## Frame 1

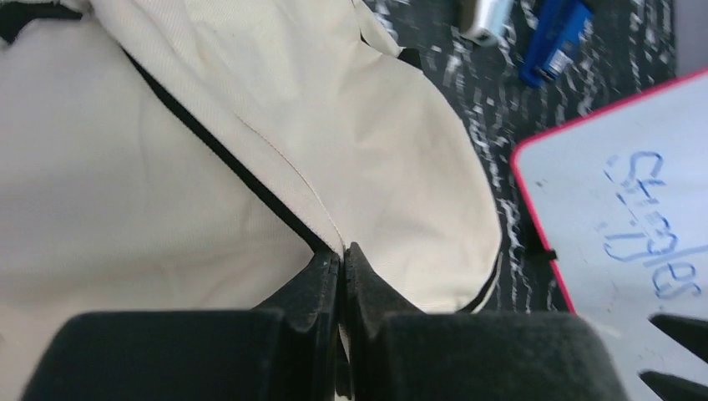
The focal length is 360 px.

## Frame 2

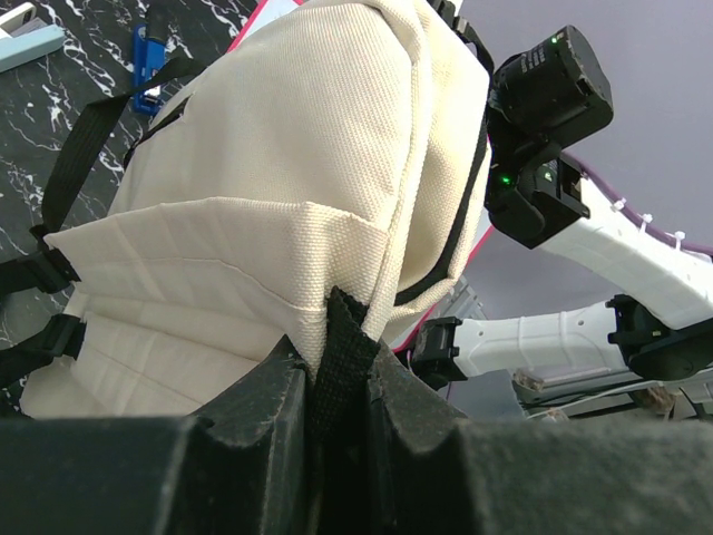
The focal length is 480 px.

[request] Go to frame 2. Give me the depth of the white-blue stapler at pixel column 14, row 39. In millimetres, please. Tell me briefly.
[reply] Around 537 mm.
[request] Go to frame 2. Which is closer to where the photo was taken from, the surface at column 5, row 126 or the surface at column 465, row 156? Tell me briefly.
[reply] Pretty sure it's the surface at column 465, row 156.
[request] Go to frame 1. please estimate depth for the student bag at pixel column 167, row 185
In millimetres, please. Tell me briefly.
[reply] 222 mm, roughly.
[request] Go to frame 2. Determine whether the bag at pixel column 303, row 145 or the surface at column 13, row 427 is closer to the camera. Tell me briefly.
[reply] The surface at column 13, row 427 is closest.
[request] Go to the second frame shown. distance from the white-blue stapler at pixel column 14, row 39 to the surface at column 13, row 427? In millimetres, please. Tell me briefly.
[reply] Somewhere around 682 mm.
